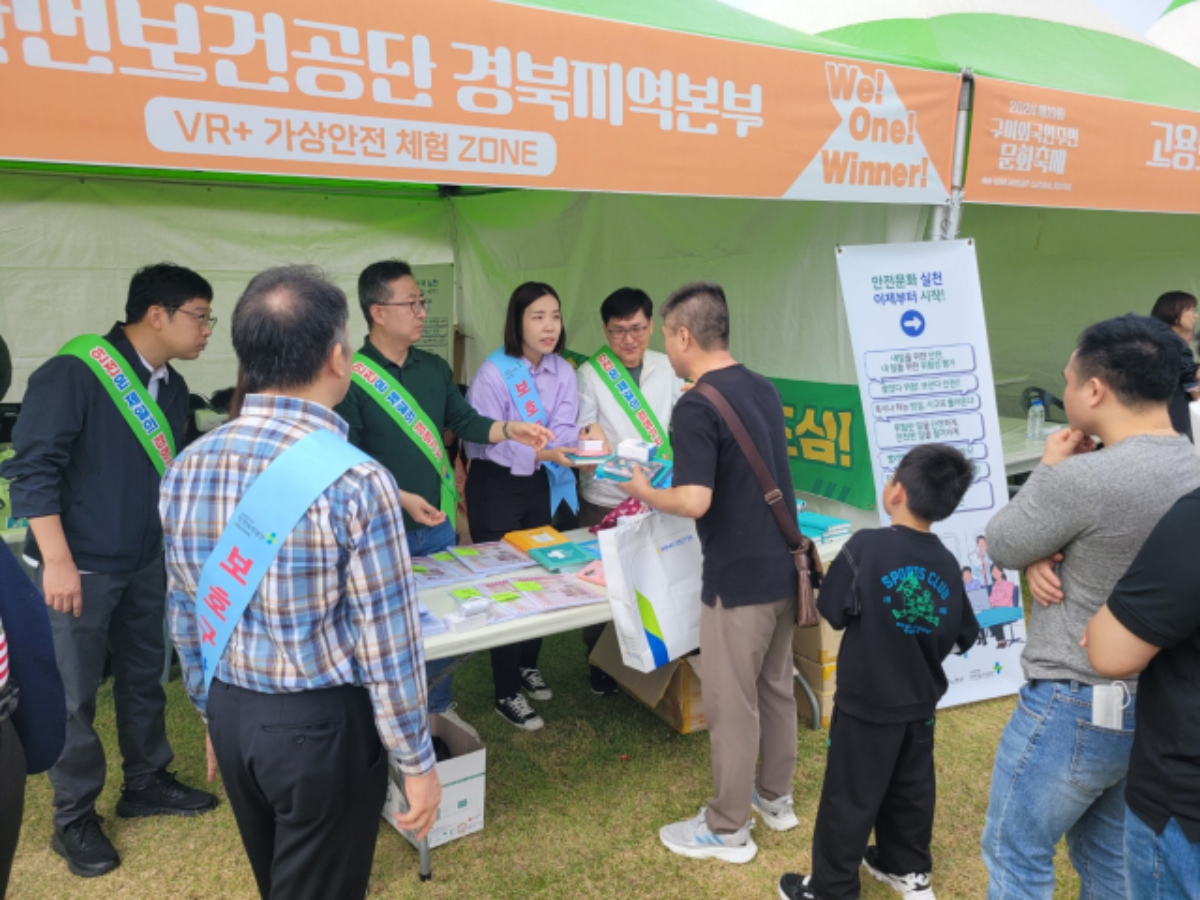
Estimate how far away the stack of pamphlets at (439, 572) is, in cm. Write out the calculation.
Endpoints: (415, 582), (470, 571)
Actual size ≈ 18.2 cm
Size in pixels = √((470 - 415)² + (582 - 571)²) = 56 px
Focal length ≈ 800 px
Depth = focal length × actual size / size in pixels = 800 × 18.2 / 56 = 260.0 cm
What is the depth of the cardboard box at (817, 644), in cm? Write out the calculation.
Endpoints: (792, 641), (841, 641)
Actual size ≈ 18.5 cm
Size in pixels = 841 - 792 = 49 px
Depth = focal length × actual size / size in pixels = 800 × 18.5 / 49 = 302.0 cm
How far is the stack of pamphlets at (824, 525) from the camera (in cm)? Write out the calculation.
Endpoints: (798, 522), (850, 534)
Actual size ≈ 20.2 cm
Size in pixels = √((850 - 798)² + (534 - 522)²) = 53 px
Depth = focal length × actual size / size in pixels = 800 × 20.2 / 53 = 304.9 cm
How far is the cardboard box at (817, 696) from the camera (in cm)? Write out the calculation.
Endpoints: (813, 661), (813, 729)
Actual size ≈ 26.1 cm
Size in pixels = 729 - 661 = 68 px
Depth = focal length × actual size / size in pixels = 800 × 26.1 / 68 = 307.1 cm
